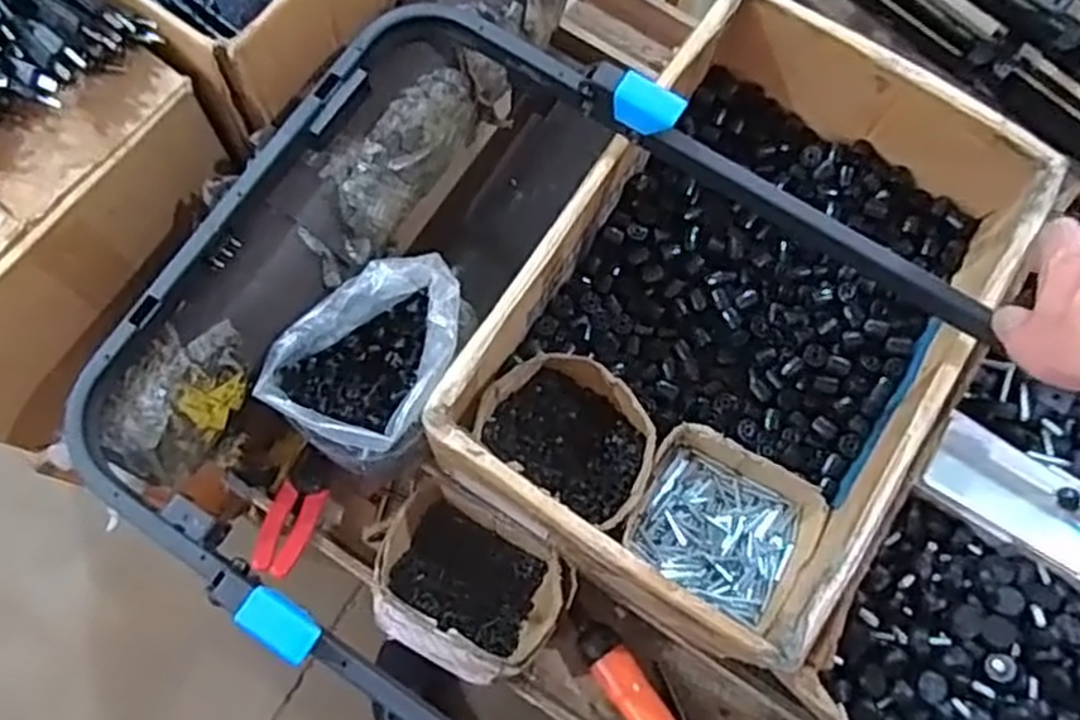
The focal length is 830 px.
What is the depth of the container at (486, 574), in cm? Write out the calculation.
Endpoints: (386, 533), (548, 639)
True size ≈ 17.9 cm
Apparent size = √((548 − 386)² + (639 − 533)²) = 194 px
Depth = focal length × true size ÷ apparent size = 830 × 17.9 ÷ 194 = 76.6 cm
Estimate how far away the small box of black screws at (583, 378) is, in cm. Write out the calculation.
Endpoints: (486, 387), (640, 497)
True size ≈ 17.7 cm
Apparent size = √((640 − 486)² + (497 − 387)²) = 189 px
Depth = focal length × true size ÷ apparent size = 830 × 17.7 ÷ 189 = 77.7 cm
